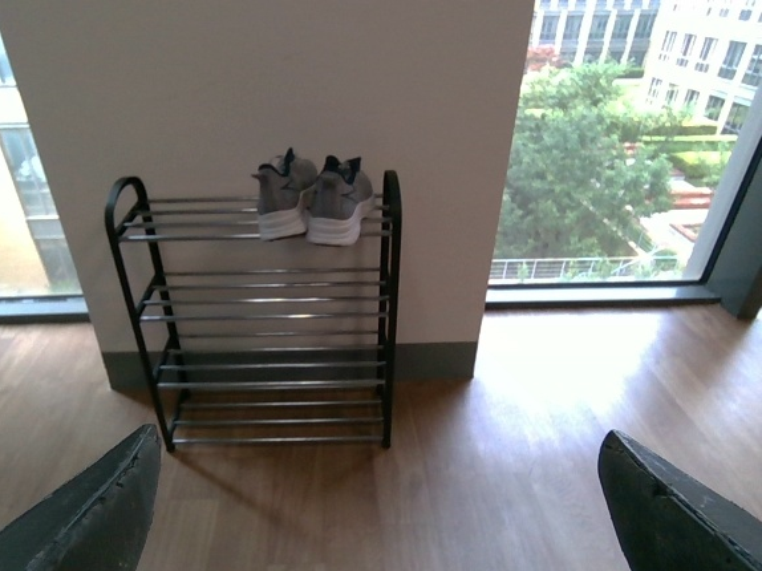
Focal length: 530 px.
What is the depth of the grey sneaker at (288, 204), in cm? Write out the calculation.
Actual size ≈ 13.3 cm
Opposite edges: (282, 155), (292, 236)
Size in the image = √((292 - 282)² + (236 - 155)²) = 82 px
Distance = focal length · actual size / size in the image = 530 · 13.3 / 82 = 86.0 cm
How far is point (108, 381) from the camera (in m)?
1.313
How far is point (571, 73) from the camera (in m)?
1.343
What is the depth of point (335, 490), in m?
1.008
